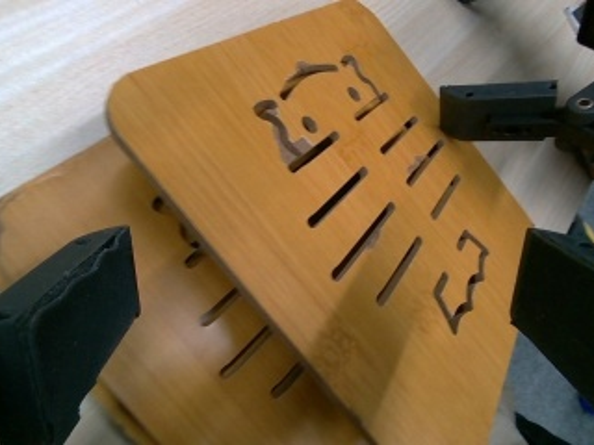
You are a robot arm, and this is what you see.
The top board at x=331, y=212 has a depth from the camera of one hundred twenty-one millimetres.
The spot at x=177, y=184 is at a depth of ninety-five millimetres.
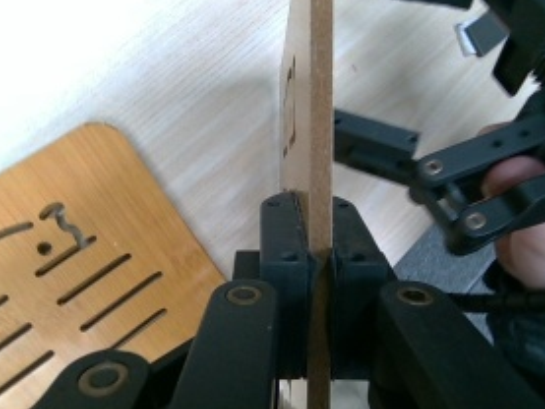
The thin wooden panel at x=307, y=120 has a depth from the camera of eighty-four millimetres.
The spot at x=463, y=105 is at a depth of two hundred sixty-three millimetres.
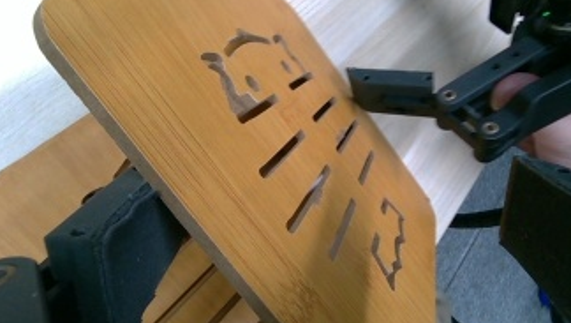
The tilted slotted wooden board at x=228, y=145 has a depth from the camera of ninety millimetres.
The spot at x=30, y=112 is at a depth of one hundred forty-seven millimetres.
